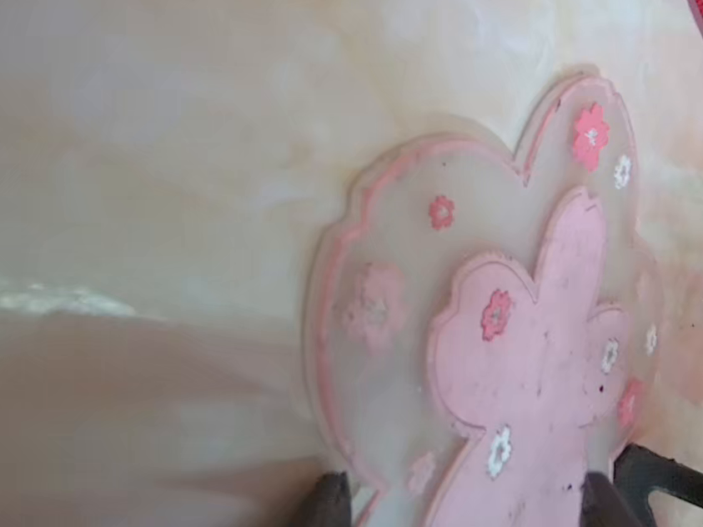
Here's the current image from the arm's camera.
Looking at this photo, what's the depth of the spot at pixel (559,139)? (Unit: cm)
The estimated depth of the spot at pixel (559,139) from the camera is 13 centimeters.
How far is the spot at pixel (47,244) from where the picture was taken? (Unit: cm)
From the viewpoint of this photo, the spot at pixel (47,244) is 7 centimeters away.
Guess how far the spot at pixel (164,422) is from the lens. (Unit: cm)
In camera coordinates, the spot at pixel (164,422) has a depth of 9 centimeters.
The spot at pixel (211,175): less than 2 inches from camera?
no
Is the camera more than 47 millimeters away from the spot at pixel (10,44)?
yes
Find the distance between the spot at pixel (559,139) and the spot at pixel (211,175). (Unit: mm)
The distance of the spot at pixel (559,139) from the spot at pixel (211,175) is about 89 millimeters.
